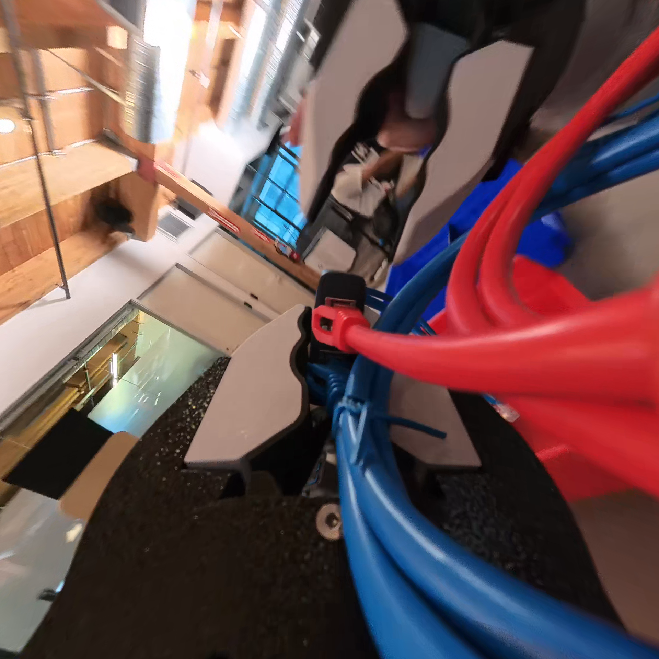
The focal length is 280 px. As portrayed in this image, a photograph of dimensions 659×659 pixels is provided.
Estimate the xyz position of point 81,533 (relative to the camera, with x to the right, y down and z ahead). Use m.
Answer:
(-2.386, 1.957, 2.657)

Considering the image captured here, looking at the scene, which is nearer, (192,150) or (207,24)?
(207,24)

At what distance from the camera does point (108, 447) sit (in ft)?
4.12

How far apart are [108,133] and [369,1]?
14.624 feet

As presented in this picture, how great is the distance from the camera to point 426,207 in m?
0.12

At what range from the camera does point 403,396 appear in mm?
80

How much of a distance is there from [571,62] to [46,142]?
4.09 m

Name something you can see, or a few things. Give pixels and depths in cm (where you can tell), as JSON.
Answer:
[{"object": "tied blue cable", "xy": [410, 534]}, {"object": "small black coupler", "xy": [340, 289], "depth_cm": 10.3}, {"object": "red cable", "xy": [463, 349]}]

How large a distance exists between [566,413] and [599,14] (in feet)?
0.88

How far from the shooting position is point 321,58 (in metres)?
0.12

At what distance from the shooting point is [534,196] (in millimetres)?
71

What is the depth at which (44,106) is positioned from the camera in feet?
7.82

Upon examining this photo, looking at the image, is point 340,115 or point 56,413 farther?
point 56,413

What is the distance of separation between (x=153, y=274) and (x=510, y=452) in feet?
16.10

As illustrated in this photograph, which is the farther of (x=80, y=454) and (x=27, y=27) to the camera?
(x=27, y=27)

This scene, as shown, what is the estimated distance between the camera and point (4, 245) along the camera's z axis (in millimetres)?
2860

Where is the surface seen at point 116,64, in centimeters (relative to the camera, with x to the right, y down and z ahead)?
(-210.2, -261.0, 272.5)

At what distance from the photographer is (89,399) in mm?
3218
